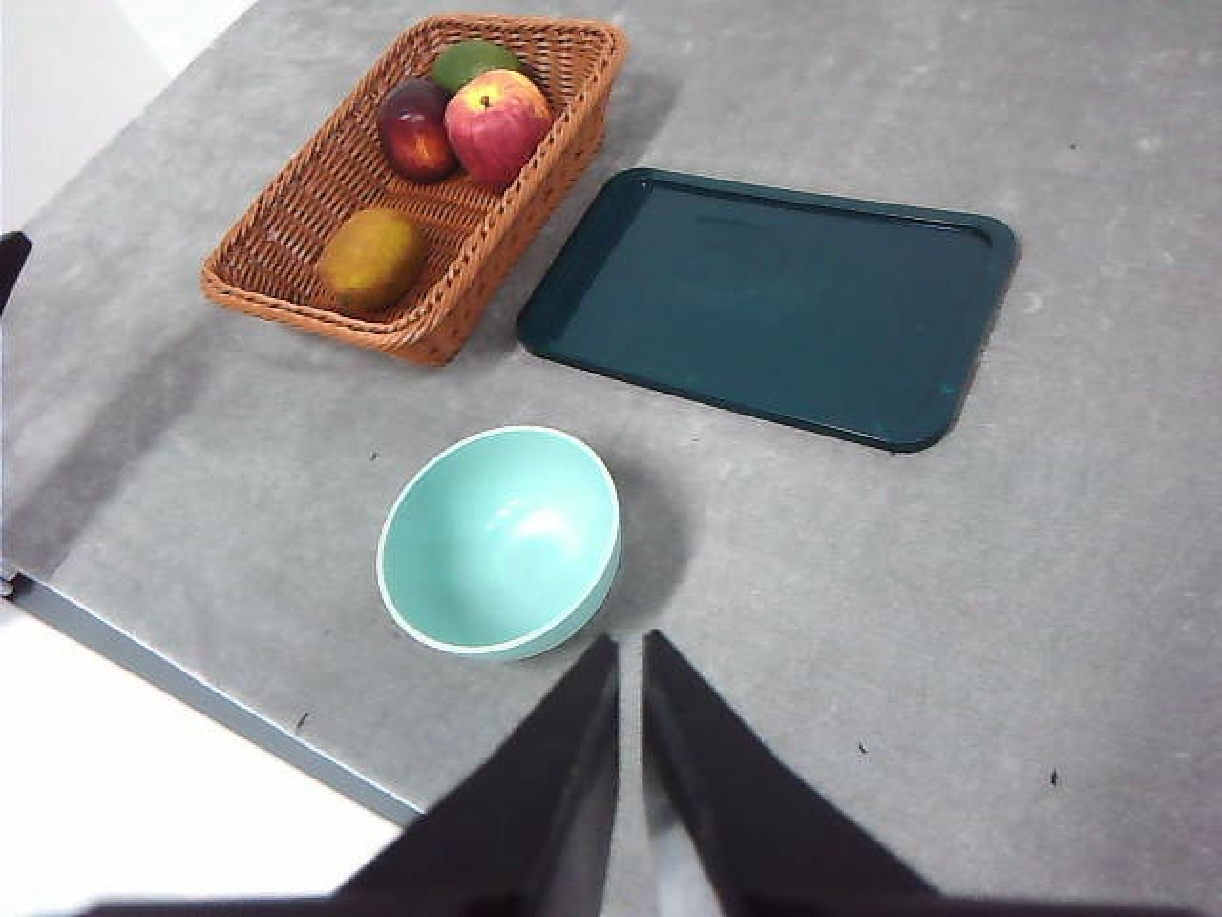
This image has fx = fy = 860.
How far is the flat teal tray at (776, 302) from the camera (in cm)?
54.4
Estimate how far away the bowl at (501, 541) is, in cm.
41.9
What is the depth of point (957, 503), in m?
0.417
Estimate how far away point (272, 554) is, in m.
0.501
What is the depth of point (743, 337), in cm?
49.9
